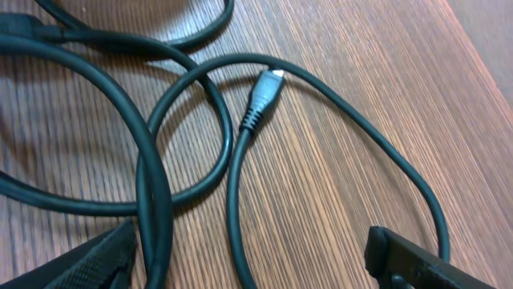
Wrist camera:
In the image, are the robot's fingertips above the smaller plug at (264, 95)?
No.
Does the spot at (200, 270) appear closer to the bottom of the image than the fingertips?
Yes.
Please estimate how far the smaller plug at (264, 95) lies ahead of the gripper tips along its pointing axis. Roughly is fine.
Roughly 6 cm ahead of the tips.
